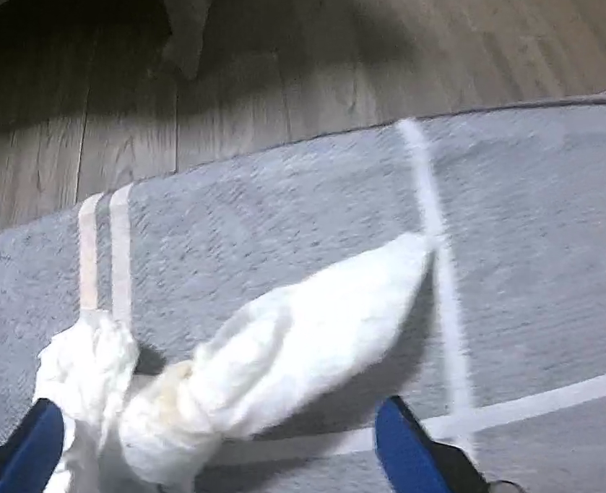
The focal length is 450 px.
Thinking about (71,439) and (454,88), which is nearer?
(71,439)

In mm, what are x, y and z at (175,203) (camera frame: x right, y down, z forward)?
(-48, -17, 165)

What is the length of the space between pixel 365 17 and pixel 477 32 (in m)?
0.140

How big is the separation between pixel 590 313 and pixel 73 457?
17.5 centimetres

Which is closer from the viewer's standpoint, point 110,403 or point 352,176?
point 110,403

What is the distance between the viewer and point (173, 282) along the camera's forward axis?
156 millimetres

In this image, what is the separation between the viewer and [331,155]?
164 millimetres

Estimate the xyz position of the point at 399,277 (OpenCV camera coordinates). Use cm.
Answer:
(2.9, 0.9, 13.0)

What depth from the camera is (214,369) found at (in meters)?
0.111

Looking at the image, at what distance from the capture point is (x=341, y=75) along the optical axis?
0.462 m

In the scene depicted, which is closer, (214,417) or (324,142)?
(214,417)

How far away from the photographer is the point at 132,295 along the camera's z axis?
0.511ft

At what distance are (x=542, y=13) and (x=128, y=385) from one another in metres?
0.646

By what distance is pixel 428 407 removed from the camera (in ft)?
0.442

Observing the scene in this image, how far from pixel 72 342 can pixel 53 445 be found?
4.5 cm

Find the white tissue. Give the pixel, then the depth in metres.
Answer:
(225,388), 0.108 metres

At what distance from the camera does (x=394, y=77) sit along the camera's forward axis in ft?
1.495

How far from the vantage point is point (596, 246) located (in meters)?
0.144
